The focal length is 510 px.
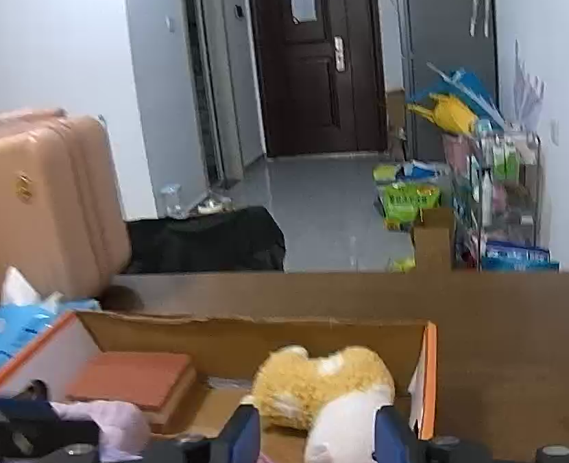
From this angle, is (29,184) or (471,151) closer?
(29,184)

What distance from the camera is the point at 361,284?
22.82 inches

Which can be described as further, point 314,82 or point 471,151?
point 314,82

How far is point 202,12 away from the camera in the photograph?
12.203 feet

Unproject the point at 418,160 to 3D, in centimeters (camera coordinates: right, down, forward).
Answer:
(79.8, -43.7, 298.7)

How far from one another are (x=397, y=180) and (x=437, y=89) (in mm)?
593

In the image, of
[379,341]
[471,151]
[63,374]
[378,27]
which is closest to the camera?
[379,341]

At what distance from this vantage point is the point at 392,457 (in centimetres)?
10.4

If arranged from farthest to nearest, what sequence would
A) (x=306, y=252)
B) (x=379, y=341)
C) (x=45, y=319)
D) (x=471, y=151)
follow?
(x=306, y=252), (x=471, y=151), (x=45, y=319), (x=379, y=341)

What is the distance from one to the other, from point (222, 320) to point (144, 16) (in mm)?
2789

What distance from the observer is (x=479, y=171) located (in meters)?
2.011

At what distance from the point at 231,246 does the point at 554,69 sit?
1.254m

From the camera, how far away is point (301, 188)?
3.871m

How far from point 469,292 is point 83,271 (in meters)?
0.442

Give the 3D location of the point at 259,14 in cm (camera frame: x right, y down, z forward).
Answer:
(-25.6, -203.7, 447.7)

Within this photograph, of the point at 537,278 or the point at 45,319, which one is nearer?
the point at 45,319

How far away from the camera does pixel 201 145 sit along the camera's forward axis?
358.0 cm

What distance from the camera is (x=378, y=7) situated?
4228 mm

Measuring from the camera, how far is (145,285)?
65.2 centimetres

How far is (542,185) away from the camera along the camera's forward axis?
1.806m

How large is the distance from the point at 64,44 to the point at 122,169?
2.739 feet

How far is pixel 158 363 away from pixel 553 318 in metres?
0.381

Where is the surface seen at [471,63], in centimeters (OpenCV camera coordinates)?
(104.1, -98.6, 267.1)
